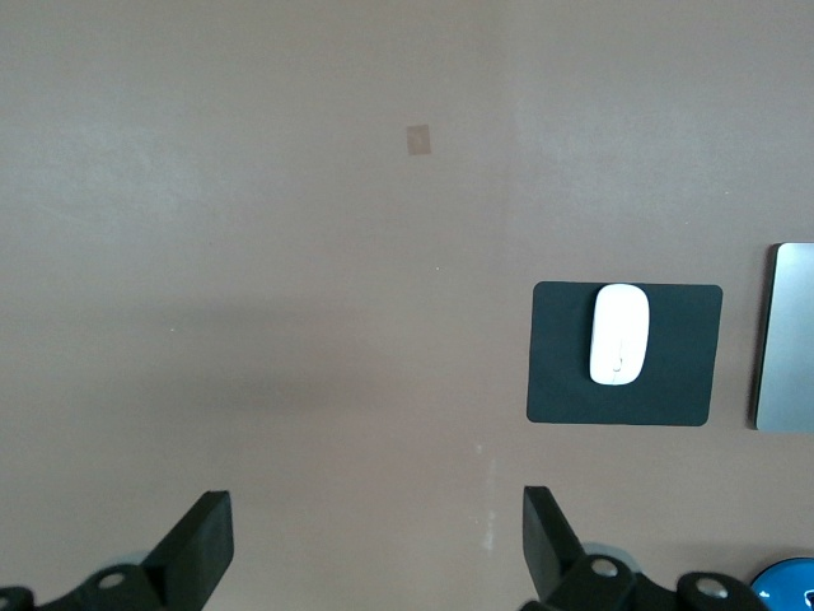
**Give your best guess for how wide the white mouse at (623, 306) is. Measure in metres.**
Approximately 0.059 metres

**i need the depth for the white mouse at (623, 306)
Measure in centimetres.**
Approximately 53.0 centimetres

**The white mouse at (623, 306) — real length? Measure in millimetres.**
Approximately 112 millimetres

